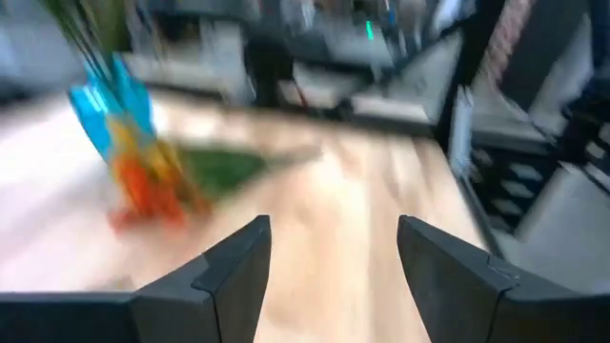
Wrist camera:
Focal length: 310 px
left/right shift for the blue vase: 269 mm to the left
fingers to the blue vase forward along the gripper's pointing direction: 282 mm
